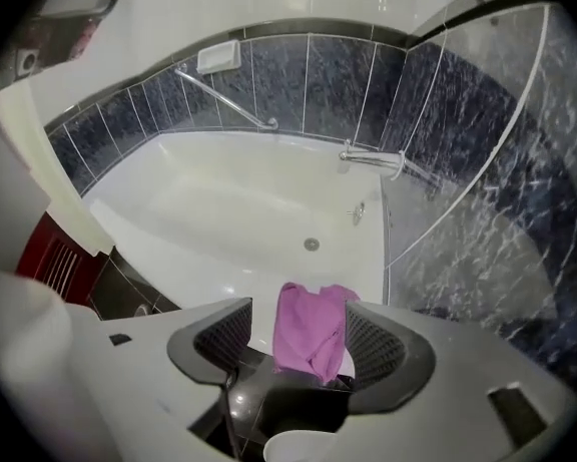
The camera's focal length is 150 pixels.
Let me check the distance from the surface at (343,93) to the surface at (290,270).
73.5 centimetres
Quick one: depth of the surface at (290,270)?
63.4 centimetres
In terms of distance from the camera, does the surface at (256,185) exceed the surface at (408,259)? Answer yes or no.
Yes
